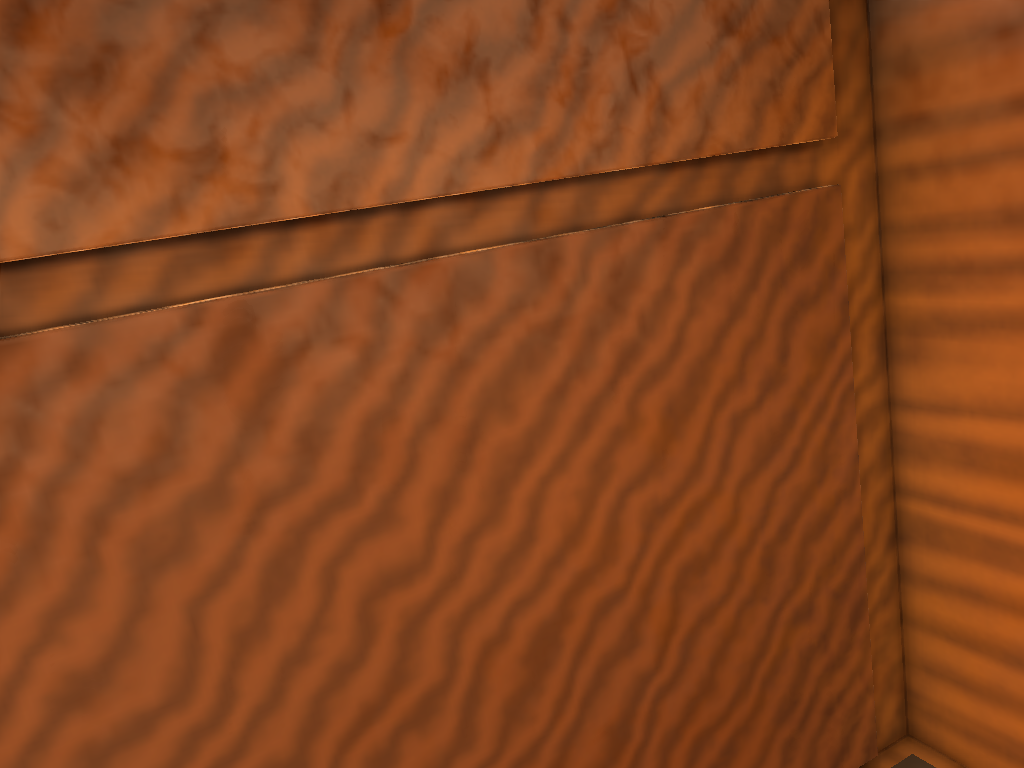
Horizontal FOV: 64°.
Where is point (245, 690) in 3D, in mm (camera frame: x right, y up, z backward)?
(-171, -197, -528)

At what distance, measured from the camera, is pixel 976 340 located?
0.72 m

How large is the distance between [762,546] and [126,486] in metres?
0.52

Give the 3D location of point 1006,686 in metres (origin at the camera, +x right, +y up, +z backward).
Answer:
(0.467, -0.286, -0.776)

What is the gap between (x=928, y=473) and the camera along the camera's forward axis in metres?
0.80

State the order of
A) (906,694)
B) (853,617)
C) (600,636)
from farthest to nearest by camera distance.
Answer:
1. (906,694)
2. (853,617)
3. (600,636)

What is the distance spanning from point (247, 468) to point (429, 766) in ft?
0.87

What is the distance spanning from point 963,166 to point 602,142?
1.077 feet

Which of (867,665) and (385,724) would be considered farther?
(867,665)

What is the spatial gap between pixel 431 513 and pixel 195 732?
0.20 meters

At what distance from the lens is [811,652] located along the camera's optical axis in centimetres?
77.8

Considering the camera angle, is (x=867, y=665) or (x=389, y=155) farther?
(x=867, y=665)

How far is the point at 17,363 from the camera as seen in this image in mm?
447

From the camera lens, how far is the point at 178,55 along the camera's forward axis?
465 mm

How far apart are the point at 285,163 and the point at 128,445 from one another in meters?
0.19

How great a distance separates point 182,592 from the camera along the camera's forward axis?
502 millimetres

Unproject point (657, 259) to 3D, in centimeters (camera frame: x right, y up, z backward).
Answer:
(11.3, 9.7, -63.8)

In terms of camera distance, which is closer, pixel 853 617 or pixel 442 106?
pixel 442 106

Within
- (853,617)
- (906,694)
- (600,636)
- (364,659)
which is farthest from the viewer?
(906,694)

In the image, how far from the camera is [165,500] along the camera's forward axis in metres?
0.49

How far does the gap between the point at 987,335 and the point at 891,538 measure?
24.2cm

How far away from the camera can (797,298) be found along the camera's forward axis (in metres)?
0.71

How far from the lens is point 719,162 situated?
2.232 ft
